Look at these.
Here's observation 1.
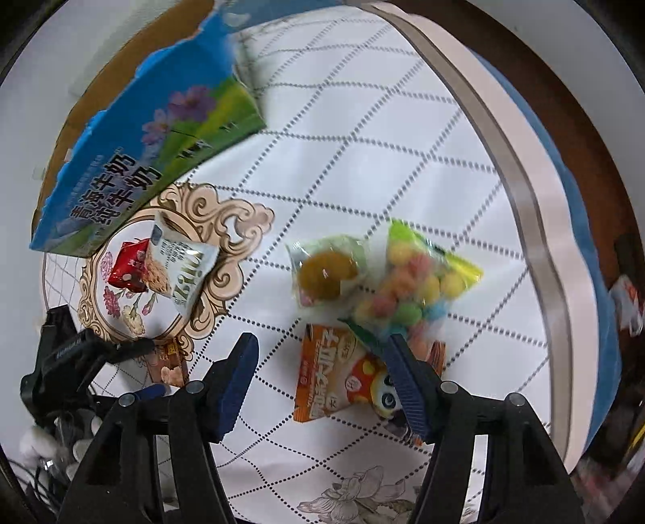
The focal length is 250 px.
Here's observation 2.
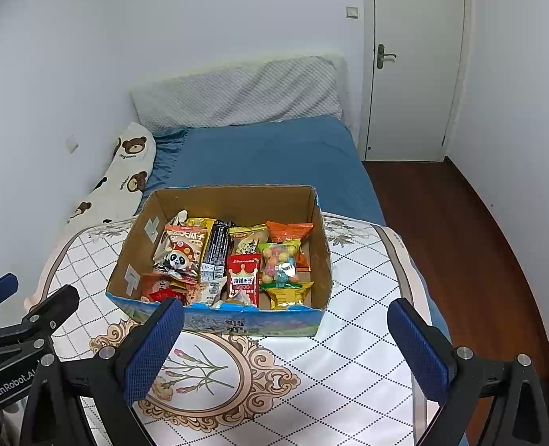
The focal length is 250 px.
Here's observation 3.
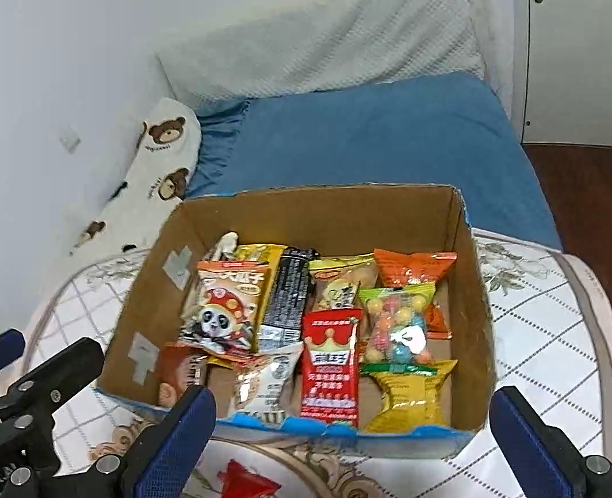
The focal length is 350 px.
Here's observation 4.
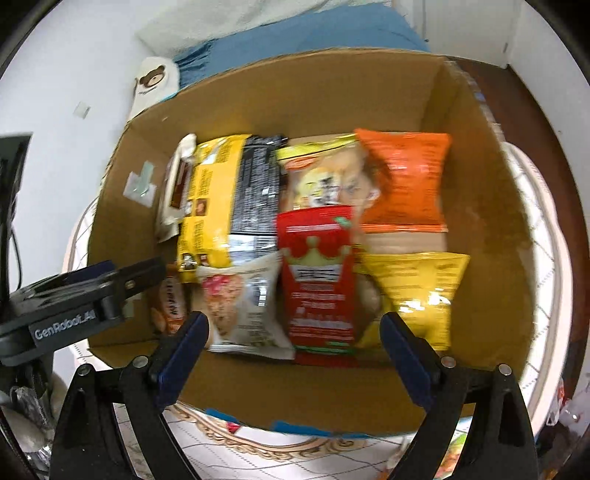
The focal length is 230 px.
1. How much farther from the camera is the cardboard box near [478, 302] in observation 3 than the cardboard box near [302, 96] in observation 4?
0.090 m
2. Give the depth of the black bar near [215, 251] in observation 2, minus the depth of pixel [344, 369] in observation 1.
0.277 m
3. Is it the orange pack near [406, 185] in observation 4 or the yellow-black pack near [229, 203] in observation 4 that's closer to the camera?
the orange pack
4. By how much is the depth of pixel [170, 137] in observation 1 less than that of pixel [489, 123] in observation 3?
0.880 m
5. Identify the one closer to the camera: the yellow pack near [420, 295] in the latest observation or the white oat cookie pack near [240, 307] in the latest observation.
the yellow pack
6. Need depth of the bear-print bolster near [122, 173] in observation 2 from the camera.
~1.201 m
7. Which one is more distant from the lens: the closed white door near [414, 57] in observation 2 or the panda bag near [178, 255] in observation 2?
the closed white door
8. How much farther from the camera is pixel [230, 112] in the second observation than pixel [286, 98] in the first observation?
1.360 m
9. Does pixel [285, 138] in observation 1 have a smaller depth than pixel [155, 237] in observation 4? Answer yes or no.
yes
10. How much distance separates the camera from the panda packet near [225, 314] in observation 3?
~0.341 m
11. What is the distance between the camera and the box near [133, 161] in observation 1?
~0.165 m
